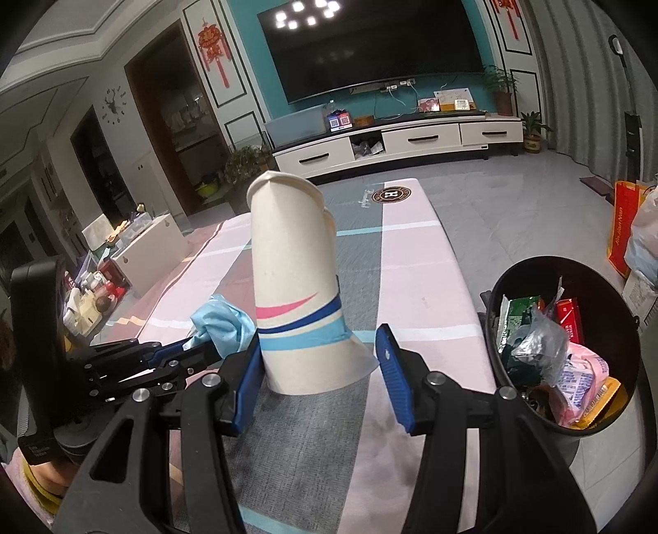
Q: Distance of the surface at [477, 155] from the lens? Use a full sentence.
A: Judging by eye, the surface at [477, 155] is 1599 mm from the camera.
Q: Depth comparison between the paper cup near [292, 263] and the trash bin near [489, 311]: which is farther? Use a full sentence.
A: As for the paper cup near [292, 263] and the trash bin near [489, 311], the farther away is the trash bin.
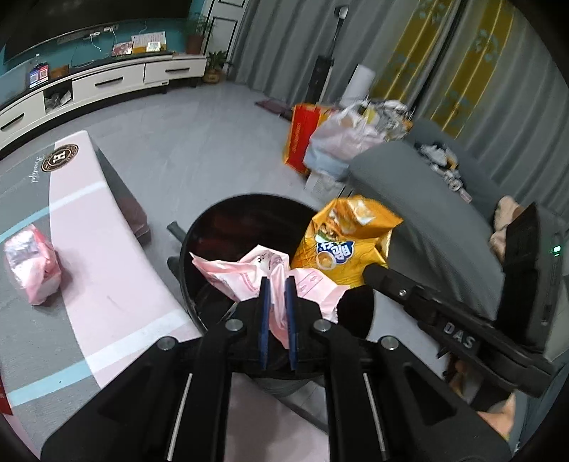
Q: Distance of the counter near [117, 284] from the lens? Use a full sentence.
A: Judging by eye, the counter near [117, 284] is 160 mm from the camera.
Q: Depth comparison between the open black bin near [199, 231] and the surface at [291, 50]: which is farther? Use a full sentence.
A: As for the open black bin near [199, 231] and the surface at [291, 50], the farther away is the surface at [291, 50].
